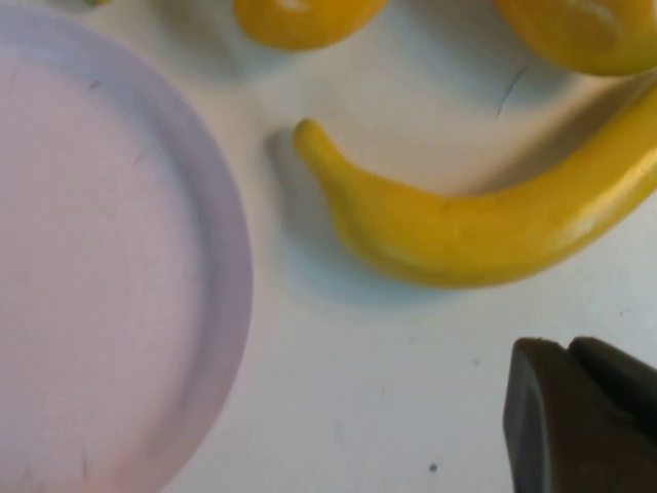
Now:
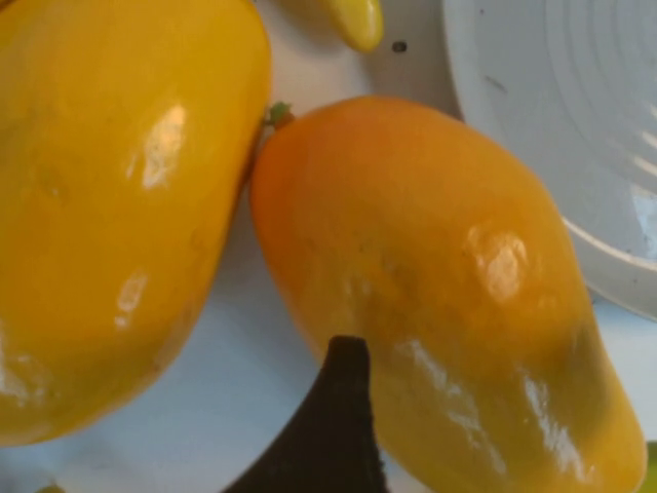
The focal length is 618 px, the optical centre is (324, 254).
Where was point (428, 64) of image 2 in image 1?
out of view
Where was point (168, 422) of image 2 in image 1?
[373, 94]
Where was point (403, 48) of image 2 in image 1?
out of view
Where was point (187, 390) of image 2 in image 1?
[383, 69]
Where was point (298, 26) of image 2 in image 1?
out of view
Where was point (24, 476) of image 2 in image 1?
[280, 141]
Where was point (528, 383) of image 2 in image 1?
out of view
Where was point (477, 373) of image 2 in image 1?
out of view
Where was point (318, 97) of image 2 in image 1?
out of view
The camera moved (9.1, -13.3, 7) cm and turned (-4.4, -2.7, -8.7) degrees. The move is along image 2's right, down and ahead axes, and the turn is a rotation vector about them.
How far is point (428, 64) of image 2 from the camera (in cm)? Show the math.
Match in image 1: out of view, so can't triangulate
Depth by eye ~ 18.0 cm
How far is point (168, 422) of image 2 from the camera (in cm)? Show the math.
Match in image 1: (373, 94)
Lens distortion: small
Corrected for the turn = (373, 94) rotated by (4.4, 2.7, 8.7) degrees = (432, 53)
Shift in y = 53 - 422 = -369 px
Pixels from centre = 53 - 254 = -201 px
Depth = (focal length * move down - pixels from centre * move ahead) / shift = (618 * (-13.3) - (-201) * 7) / (-369) = (-8219.4 - (-1407)) / (-369) = -6812.4 / (-369) = 18.5 cm
